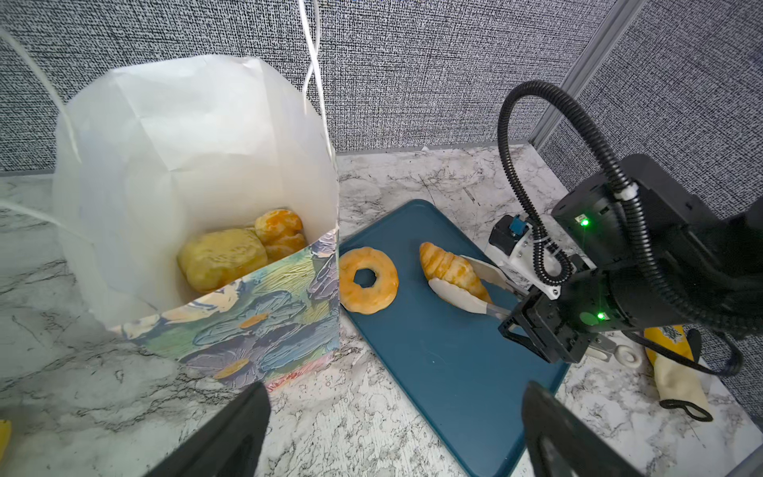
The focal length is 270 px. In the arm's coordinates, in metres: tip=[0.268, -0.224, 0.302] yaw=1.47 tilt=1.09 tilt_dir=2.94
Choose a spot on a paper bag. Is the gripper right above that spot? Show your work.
Paper bag: at (248, 321)
Going straight down, the gripper lands at: (343, 432)
Gap right in the picture ~ -0.078 m
Gap up in the picture ~ 0.049 m
Picture right, in the arm's axes = (cos(yaw), sin(yaw)) = (cos(1.47), sin(1.47)) = (0.101, 0.995)
Picture up, in the arm's axes = (-sin(yaw), cos(yaw)) = (-0.995, 0.101)
Move = gap right * picture right + gap up * picture up = -0.078 * (0.101, 0.995) + 0.049 * (-0.995, 0.101) = (-0.057, -0.073) m
Target = tip + move = (0.268, -0.224) + (-0.057, -0.073) = (0.211, -0.297) m
Length of the move = sqrt((-0.057)**2 + (-0.073)**2) = 0.093 m
Lined up (within 0.02 m)? 0.093 >= 0.02, so no
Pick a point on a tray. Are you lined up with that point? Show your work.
Tray: at (454, 371)
Going straight down, the gripper lands at: (343, 432)
Gap right in the picture ~ 0.153 m
Gap up in the picture ~ 0.069 m
Picture right, in the arm's axes = (cos(yaw), sin(yaw)) = (cos(1.47), sin(1.47)) = (0.101, 0.995)
Picture up, in the arm's axes = (-sin(yaw), cos(yaw)) = (-0.995, 0.101)
Move = gap right * picture right + gap up * picture up = 0.153 * (0.101, 0.995) + 0.069 * (-0.995, 0.101) = (-0.053, 0.159) m
Target = tip + move = (0.268, -0.224) + (-0.053, 0.159) = (0.215, -0.065) m
Length of the move = sqrt((-0.053)**2 + 0.159**2) = 0.168 m
Lined up (within 0.02 m)? 0.168 >= 0.02, so no
